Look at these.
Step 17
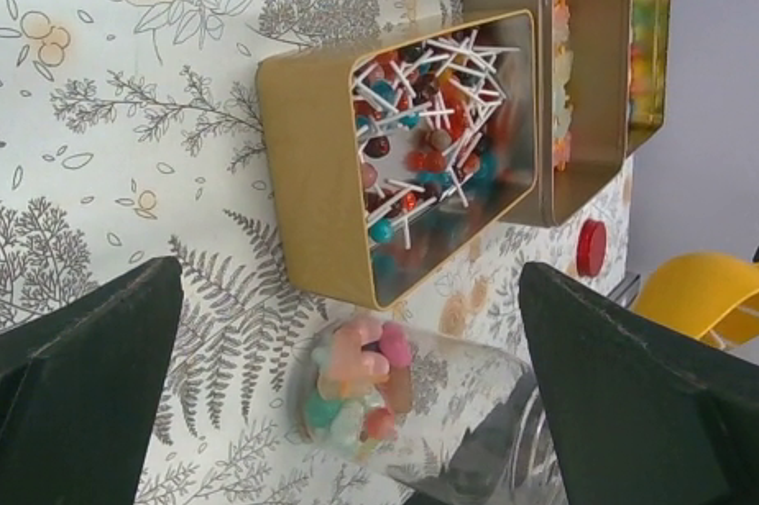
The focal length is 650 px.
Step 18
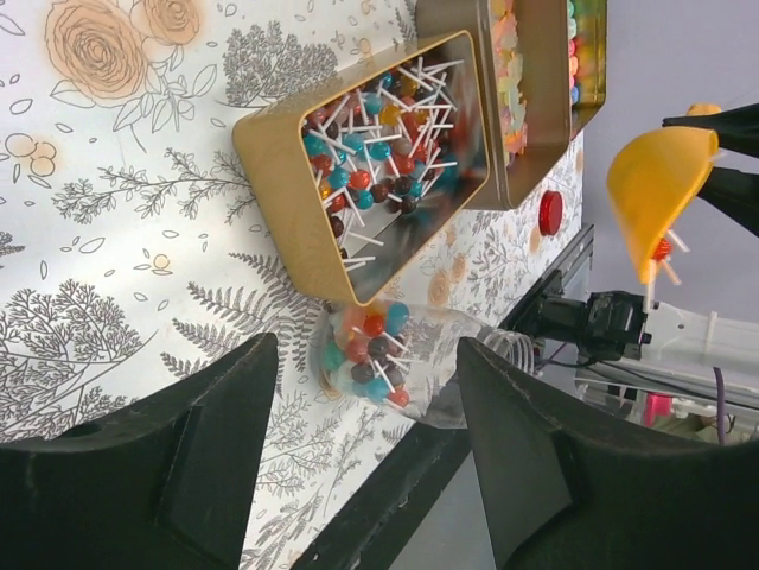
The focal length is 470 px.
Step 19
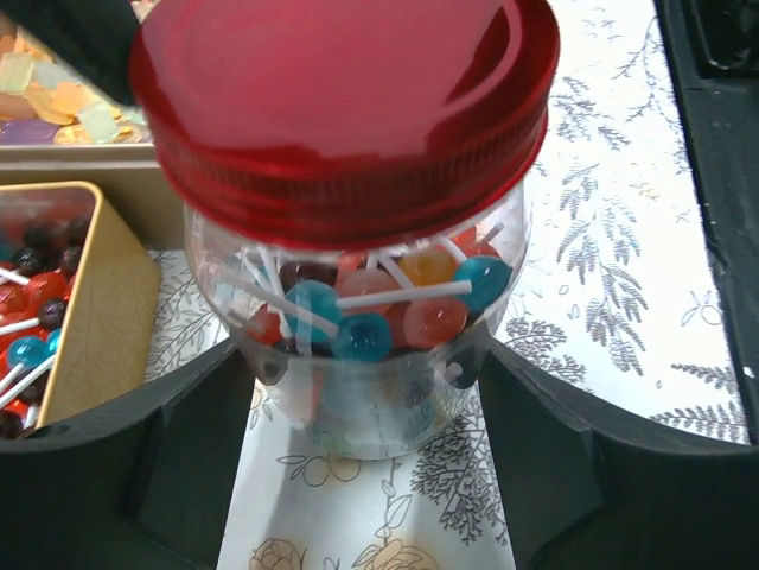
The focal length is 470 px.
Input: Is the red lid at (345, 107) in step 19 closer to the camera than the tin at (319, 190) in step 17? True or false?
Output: True.
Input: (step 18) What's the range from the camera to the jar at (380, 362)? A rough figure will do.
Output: 29 centimeters.
